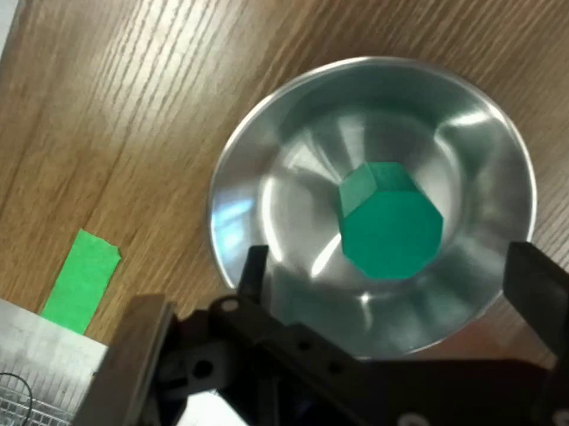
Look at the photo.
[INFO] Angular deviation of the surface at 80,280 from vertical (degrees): 89°
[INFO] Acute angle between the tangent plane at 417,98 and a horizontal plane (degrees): 55°
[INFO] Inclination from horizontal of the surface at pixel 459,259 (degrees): 41°
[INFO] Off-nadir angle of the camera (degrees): 22°
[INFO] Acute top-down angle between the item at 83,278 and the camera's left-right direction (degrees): 60°
